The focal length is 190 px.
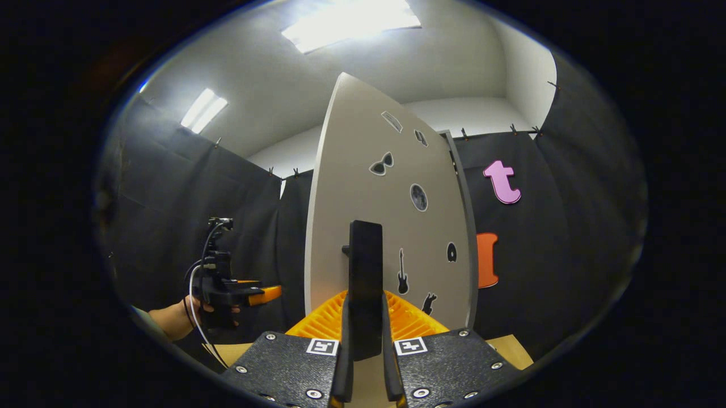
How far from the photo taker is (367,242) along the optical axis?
122mm

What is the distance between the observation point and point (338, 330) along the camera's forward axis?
0.078 metres

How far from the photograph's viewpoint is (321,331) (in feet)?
0.249

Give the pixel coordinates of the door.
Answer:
[391,204]
